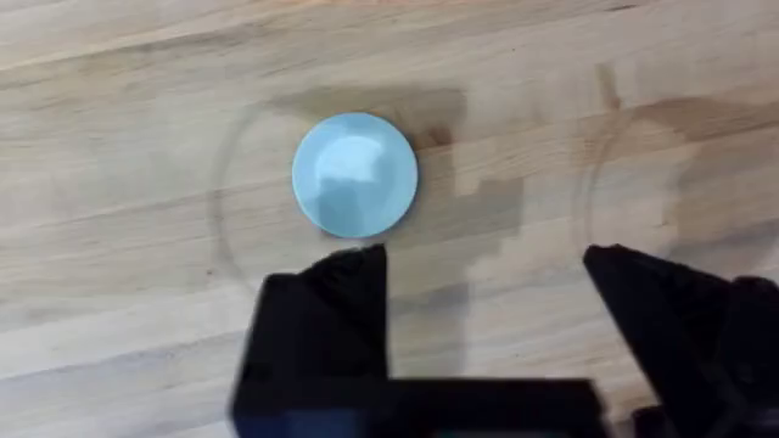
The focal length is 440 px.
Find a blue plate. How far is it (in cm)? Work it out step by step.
Location: (356, 174)
Edges: (291, 175), (419, 175)
Apparent span = 419 - 291 = 128 px
Actual span ~ 11.8 cm
Depth = focal length * actual span / apparent span = 440 * 11.8 / 128 = 40.6 cm
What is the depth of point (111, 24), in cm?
38.3
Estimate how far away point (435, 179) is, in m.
0.422
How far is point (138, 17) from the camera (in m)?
0.383
